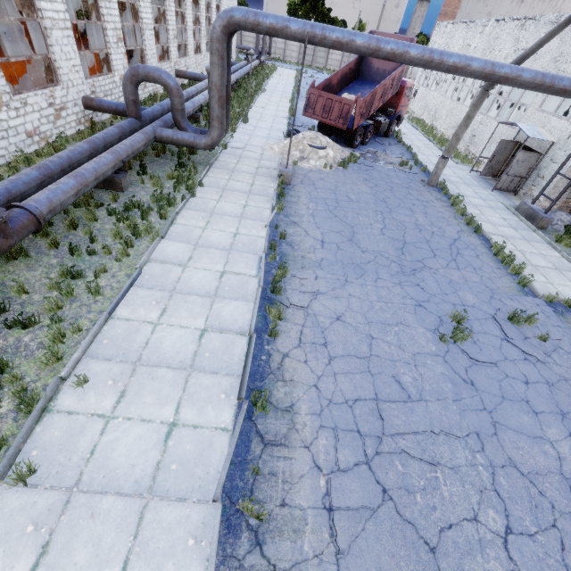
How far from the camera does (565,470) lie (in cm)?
519

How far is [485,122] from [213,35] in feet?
65.0

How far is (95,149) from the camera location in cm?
967

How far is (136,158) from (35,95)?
4046 mm

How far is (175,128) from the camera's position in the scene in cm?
1598

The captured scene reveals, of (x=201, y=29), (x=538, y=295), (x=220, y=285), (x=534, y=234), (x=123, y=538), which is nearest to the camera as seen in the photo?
(x=123, y=538)

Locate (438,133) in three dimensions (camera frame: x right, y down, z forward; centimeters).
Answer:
(1404, -1396, 2620)

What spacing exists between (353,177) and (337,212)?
4.37 m

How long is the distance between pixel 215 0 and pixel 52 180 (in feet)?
118

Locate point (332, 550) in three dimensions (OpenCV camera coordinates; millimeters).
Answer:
(636, 3606, 3879)

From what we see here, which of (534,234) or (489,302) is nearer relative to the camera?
(489,302)

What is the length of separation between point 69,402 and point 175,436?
1.88 metres

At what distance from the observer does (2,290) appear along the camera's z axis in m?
6.17

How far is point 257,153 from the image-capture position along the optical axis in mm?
15156

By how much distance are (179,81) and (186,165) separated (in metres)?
18.5

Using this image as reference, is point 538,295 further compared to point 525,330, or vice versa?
point 538,295

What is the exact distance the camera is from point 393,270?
903 cm

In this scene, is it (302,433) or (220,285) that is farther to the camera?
(220,285)

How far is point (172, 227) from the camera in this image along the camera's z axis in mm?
8875

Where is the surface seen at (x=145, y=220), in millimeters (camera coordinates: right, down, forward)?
(-3974, -1841, 8125)

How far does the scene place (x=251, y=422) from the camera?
16.2 ft

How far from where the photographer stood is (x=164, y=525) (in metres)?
3.81

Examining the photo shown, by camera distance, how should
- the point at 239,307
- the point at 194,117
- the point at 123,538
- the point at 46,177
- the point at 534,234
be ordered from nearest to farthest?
the point at 123,538 → the point at 239,307 → the point at 46,177 → the point at 534,234 → the point at 194,117
